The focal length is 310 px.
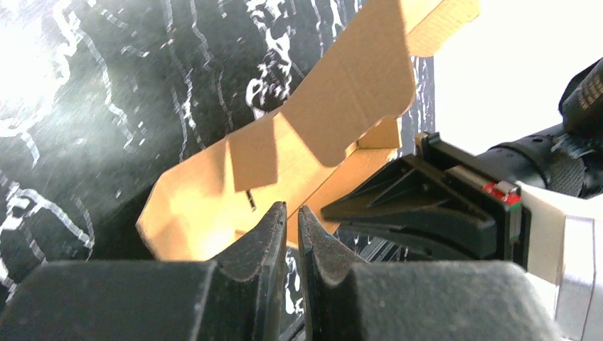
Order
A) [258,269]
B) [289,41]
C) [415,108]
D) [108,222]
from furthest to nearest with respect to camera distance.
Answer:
[415,108] > [289,41] > [108,222] > [258,269]

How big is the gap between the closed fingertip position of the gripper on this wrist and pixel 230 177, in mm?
76

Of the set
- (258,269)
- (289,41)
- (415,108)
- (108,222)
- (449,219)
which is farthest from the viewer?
(415,108)

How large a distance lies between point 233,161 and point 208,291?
0.174 meters

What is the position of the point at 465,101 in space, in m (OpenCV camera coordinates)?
(0.355, -0.150, 0.639)

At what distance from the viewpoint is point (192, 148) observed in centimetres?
18.8

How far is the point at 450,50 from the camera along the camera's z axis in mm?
629

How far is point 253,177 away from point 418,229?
4.48 inches

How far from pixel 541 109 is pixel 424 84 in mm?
224

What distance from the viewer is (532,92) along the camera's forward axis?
0.570 m

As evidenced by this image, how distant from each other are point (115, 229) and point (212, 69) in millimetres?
110

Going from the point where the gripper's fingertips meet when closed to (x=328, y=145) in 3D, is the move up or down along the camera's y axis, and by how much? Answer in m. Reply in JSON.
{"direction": "up", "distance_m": 0.031}

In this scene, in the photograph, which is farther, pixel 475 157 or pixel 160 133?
pixel 475 157

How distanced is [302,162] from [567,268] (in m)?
0.191

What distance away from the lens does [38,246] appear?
0.426 ft

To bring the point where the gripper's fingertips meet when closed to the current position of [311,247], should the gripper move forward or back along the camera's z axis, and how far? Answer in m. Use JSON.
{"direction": "back", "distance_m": 0.060}

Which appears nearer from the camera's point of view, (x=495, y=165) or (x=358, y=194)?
(x=495, y=165)

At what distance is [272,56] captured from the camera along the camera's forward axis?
0.791 ft

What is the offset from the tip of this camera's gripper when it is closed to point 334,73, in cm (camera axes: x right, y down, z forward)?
(2.0, -6.4, -0.8)

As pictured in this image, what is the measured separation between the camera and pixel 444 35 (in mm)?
263

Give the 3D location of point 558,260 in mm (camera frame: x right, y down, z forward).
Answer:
(126, 42, 145)

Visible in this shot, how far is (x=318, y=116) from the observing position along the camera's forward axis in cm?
15.3

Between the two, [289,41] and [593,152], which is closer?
[593,152]

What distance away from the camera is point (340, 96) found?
0.143 m

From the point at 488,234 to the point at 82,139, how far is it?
210 millimetres

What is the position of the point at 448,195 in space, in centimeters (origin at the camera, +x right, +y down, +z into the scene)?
(9.6, 1.4, 19.2)

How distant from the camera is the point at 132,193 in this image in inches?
6.31
